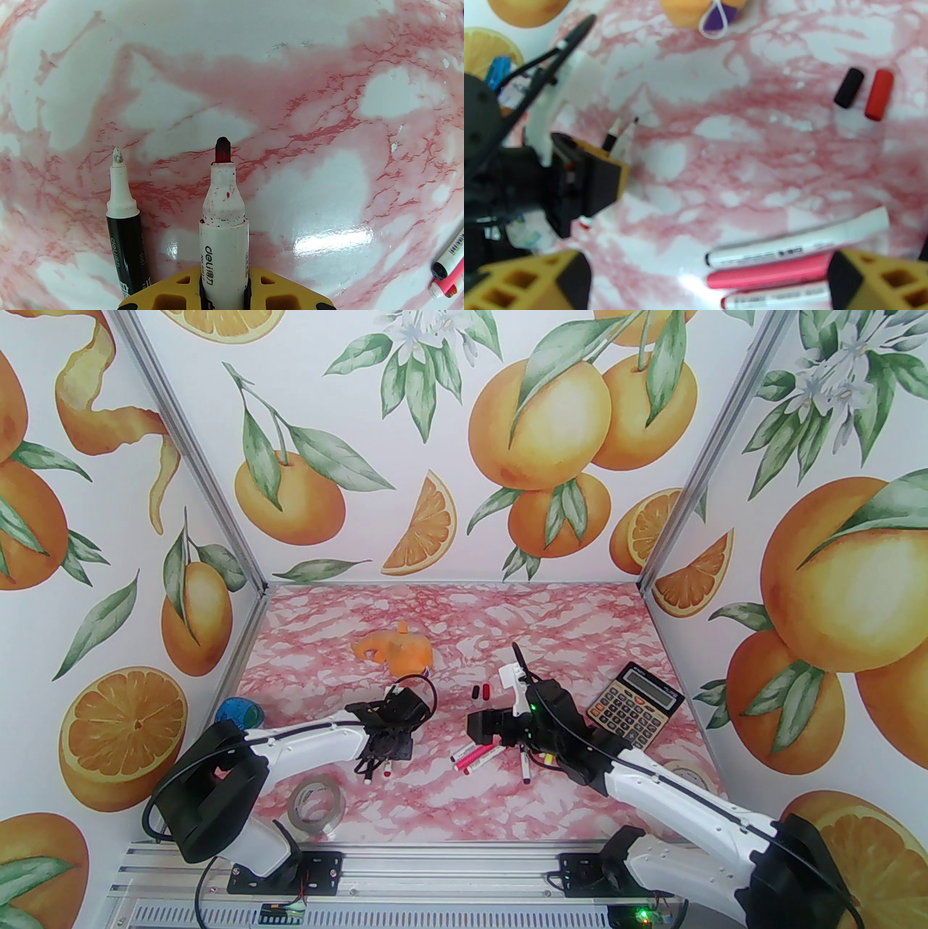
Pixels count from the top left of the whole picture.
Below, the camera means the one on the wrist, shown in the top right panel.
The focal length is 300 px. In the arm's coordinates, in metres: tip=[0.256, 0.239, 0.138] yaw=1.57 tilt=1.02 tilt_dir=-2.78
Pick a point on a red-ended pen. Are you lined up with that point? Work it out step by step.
Red-ended pen: pixel (776, 298)
Spot straight below the gripper: (802, 261)
Gap right in the picture ≈ -0.019 m
Gap up in the picture ≈ -0.026 m
Picture right, in the arm's axes = (cos(yaw), sin(yaw)) = (cos(1.57), sin(1.57)) = (0.001, 1.000)
Picture up, in the arm's axes = (-sin(yaw), cos(yaw)) = (-1.000, 0.001)
Move = gap right × picture right + gap up × picture up = -0.019 × (0.001, 1.000) + (-0.026) × (-1.000, 0.001) = (0.026, -0.019) m
New position = tip + move = (0.256, 0.239) + (0.026, -0.019) = (0.282, 0.220) m
Length of the move = √(0.026² + (-0.019)²) = 0.032 m
Lined up (within 0.02 m)? 0.032 ≥ 0.02, so no
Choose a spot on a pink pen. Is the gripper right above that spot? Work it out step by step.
Pink pen: pixel (768, 273)
Spot straight below the gripper: (802, 261)
Gap right in the picture ≈ -0.025 m
Gap up in the picture ≈ -0.007 m
Picture right, in the arm's axes = (cos(yaw), sin(yaw)) = (cos(1.57), sin(1.57)) = (0.001, 1.000)
Picture up, in the arm's axes = (-sin(yaw), cos(yaw)) = (-1.000, 0.001)
Move = gap right × picture right + gap up × picture up = -0.025 × (0.001, 1.000) + (-0.007) × (-1.000, 0.001) = (0.007, -0.025) m
New position = tip + move = (0.256, 0.239) + (0.007, -0.025) = (0.263, 0.214) m
Length of the move = √(0.007² + (-0.025)²) = 0.026 m
Lined up (within 0.02 m)? 0.026 ≥ 0.02, so no
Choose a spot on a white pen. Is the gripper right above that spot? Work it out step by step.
White pen: pixel (795, 246)
Spot straight below the gripper: (802, 261)
Gap right in the picture ≈ -0.004 m
Gap up in the picture ≈ 0.011 m
Picture right, in the arm's axes = (cos(yaw), sin(yaw)) = (cos(1.57), sin(1.57)) = (0.001, 1.000)
Picture up, in the arm's axes = (-sin(yaw), cos(yaw)) = (-1.000, 0.001)
Move = gap right × picture right + gap up × picture up = -0.004 × (0.001, 1.000) + 0.011 × (-1.000, 0.001) = (-0.011, -0.004) m
New position = tip + move = (0.256, 0.239) + (-0.011, -0.004) = (0.245, 0.235) m
Length of the move = √((-0.011)² + (-0.004)²) = 0.012 m
Lined up (within 0.02 m)? 0.012 < 0.02, so yes
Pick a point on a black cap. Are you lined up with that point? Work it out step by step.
Black cap: pixel (849, 87)
Spot straight below the gripper: (802, 261)
Gap right in the picture ≈ 0.054 m
Gap up in the picture ≈ 0.121 m
Picture right, in the arm's axes = (cos(yaw), sin(yaw)) = (cos(1.57), sin(1.57)) = (0.001, 1.000)
Picture up, in the arm's axes = (-sin(yaw), cos(yaw)) = (-1.000, 0.001)
Move = gap right × picture right + gap up × picture up = 0.054 × (0.001, 1.000) + 0.121 × (-1.000, 0.001) = (-0.121, 0.054) m
New position = tip + move = (0.256, 0.239) + (-0.121, 0.054) = (0.135, 0.293) m
Length of the move = √((-0.121)² + 0.054²) = 0.133 m
Lined up (within 0.02 m)? 0.133 ≥ 0.02, so no
